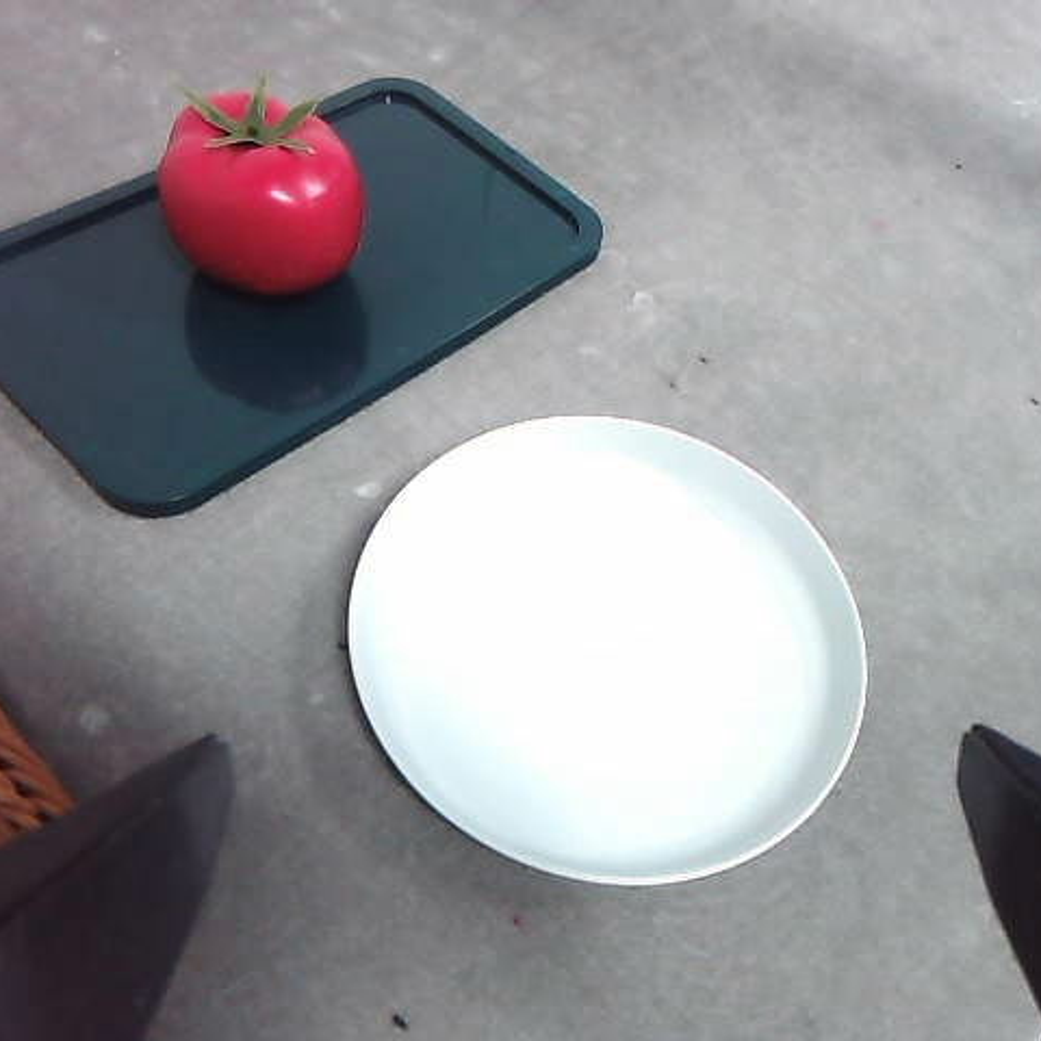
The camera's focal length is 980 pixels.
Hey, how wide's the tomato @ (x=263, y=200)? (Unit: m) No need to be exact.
Somewhere near 0.08 m.

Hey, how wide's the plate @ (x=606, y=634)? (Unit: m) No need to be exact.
Somewhere near 0.18 m.

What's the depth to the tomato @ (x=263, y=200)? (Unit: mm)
The depth is 390 mm.

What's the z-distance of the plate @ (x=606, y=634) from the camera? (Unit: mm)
364 mm, roughly.

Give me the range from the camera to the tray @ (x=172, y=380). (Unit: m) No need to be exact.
About 0.40 m.

